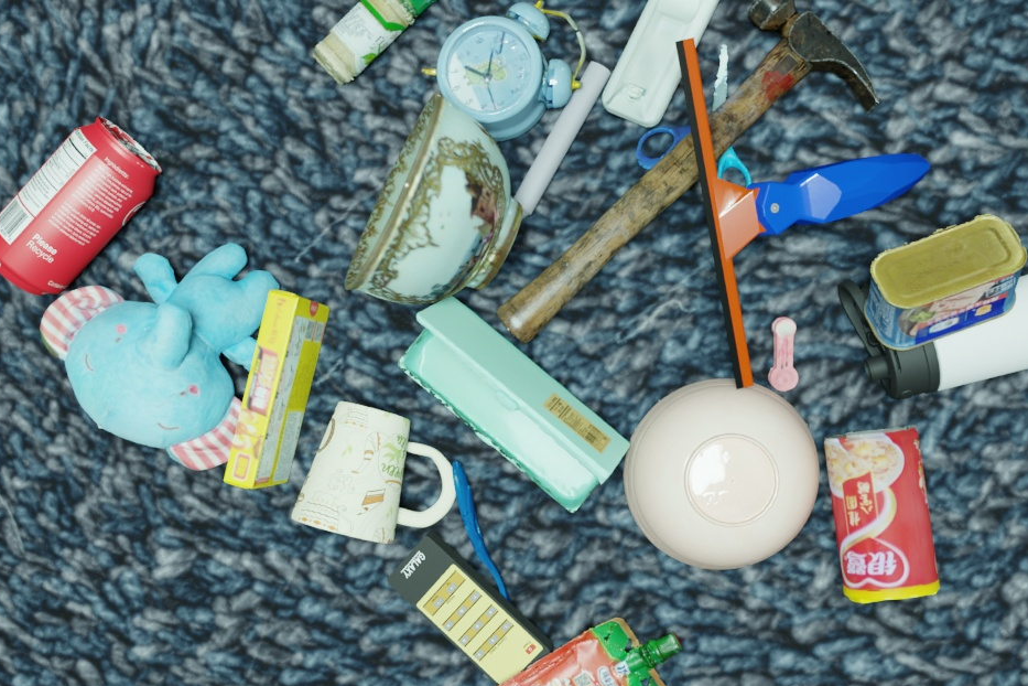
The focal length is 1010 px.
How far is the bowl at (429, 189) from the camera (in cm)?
75.4
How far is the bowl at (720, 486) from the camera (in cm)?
75.5
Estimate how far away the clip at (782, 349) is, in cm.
77.1
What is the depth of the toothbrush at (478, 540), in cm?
80.6
